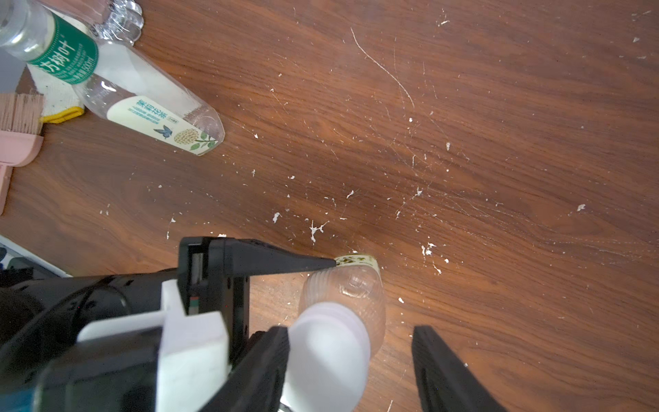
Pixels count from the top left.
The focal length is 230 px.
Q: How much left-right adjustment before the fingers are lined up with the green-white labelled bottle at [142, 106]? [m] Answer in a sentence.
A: To be in line with the green-white labelled bottle at [142, 106], the fingertips should slide 0.202m to the left.
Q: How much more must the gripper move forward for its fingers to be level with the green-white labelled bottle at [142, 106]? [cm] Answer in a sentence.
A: Moving straight along its axis, the tool tip reaches the level of the green-white labelled bottle at [142, 106] after 18.5cm.
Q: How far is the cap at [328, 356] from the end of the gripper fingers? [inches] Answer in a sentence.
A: The separation between the fingertips and the cap at [328, 356] measures 0.4in.
